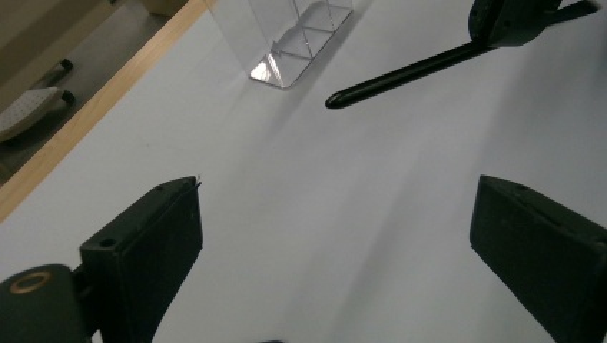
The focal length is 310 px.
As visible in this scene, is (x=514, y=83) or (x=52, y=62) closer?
(x=514, y=83)

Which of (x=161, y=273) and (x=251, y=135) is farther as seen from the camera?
(x=251, y=135)

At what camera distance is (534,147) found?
0.20 m

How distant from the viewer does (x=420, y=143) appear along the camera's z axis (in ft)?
0.75

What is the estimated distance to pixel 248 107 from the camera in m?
0.30

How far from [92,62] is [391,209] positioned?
6.702 feet

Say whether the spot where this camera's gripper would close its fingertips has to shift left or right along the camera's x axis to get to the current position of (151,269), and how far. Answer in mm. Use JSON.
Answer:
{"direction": "left", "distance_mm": 44}

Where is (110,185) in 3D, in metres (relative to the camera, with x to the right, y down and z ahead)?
(-0.188, 0.013, 0.301)

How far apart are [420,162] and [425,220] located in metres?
0.04

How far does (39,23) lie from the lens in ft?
3.54

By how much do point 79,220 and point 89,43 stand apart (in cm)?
204.1

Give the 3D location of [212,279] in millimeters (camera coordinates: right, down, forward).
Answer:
(-65, 77, 222)

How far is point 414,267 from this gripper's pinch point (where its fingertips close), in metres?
0.11

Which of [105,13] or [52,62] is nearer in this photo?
[52,62]

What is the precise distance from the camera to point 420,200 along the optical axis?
0.684ft

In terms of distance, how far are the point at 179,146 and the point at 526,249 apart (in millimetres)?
288

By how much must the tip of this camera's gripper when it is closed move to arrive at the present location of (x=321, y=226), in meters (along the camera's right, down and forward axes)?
(0.003, 0.031, 0.105)

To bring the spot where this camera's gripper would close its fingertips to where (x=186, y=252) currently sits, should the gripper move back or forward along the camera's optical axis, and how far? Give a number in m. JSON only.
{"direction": "back", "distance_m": 0.028}

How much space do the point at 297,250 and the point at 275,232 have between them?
2.2 cm

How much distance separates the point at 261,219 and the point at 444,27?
23.7cm

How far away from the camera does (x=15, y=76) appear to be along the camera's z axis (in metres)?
1.08

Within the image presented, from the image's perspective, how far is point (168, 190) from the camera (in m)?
0.08

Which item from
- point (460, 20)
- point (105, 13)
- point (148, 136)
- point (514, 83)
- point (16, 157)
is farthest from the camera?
point (16, 157)

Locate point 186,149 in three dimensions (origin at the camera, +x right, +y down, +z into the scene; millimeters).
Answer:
(-112, -21, 296)

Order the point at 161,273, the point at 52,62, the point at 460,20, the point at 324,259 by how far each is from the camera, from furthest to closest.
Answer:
the point at 52,62
the point at 460,20
the point at 324,259
the point at 161,273

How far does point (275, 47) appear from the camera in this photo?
261 millimetres

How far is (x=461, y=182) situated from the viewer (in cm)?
20.7
